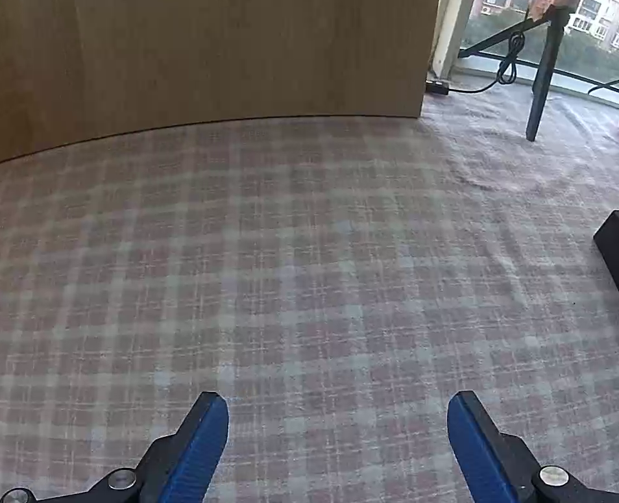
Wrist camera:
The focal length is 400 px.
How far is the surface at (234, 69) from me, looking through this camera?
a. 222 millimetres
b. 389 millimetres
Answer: b
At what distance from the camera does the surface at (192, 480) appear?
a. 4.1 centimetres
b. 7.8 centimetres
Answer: b
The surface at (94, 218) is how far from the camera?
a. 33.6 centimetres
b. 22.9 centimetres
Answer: a
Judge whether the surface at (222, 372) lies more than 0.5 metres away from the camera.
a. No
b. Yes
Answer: a
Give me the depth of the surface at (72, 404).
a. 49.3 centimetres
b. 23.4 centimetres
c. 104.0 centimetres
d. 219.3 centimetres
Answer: b
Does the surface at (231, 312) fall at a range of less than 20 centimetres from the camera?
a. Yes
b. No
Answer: b
